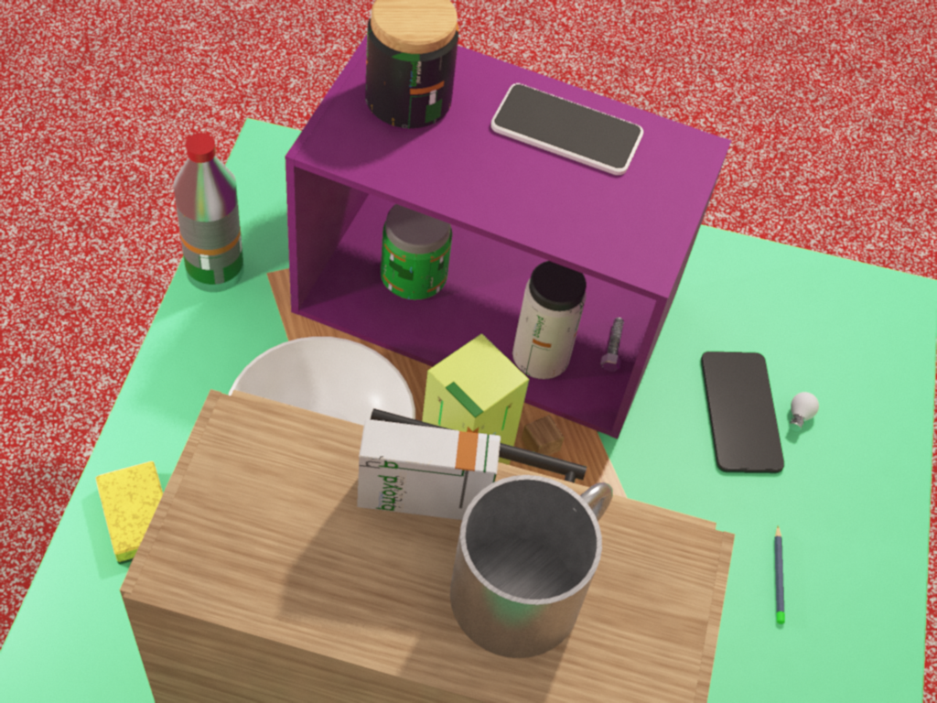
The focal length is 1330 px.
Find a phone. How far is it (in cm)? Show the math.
Position in the image: (741, 413)
Edges: (709, 417), (774, 407)
Size in the image = √((774 − 709)² + (417 − 407)²) = 66 px
True size ≈ 7.5 cm
Distance = focal length × true size / size in the image = 1330 × 7.5 / 66 = 151.1 cm
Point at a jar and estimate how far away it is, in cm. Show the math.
Position in the image: (414, 253)
Edges: (382, 249), (449, 257)
Size in the image = √((449 − 382)² + (257 − 249)²) = 67 px
True size ≈ 7.5 cm
Distance = focal length × true size / size in the image = 1330 × 7.5 / 67 = 148.9 cm
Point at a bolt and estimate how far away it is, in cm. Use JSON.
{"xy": [612, 356], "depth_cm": 147.7}
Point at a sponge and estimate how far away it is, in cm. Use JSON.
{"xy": [129, 505], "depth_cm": 132.9}
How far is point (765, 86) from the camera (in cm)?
278.1
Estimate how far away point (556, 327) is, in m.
1.386
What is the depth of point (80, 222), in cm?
242.7
